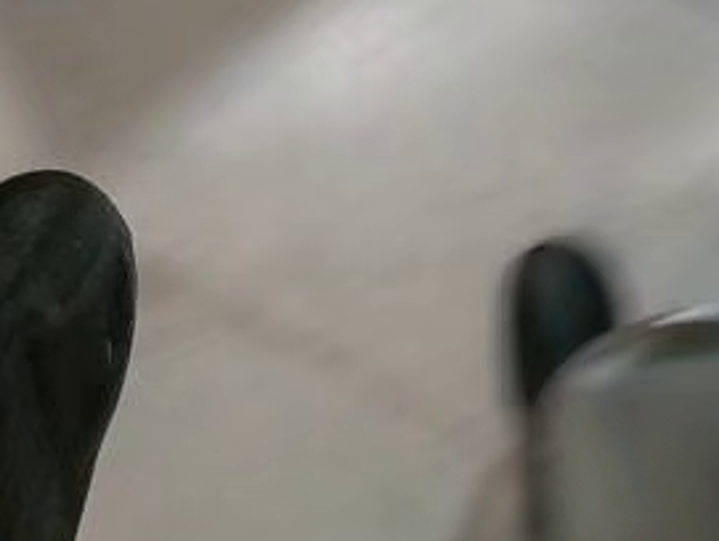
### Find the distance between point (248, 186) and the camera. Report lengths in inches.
Roughly 25.3 inches.

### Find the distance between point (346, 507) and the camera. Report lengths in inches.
Roughly 25.4 inches.

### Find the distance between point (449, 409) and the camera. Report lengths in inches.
Roughly 24.9 inches.

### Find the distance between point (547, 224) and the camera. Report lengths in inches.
Roughly 24.5 inches.

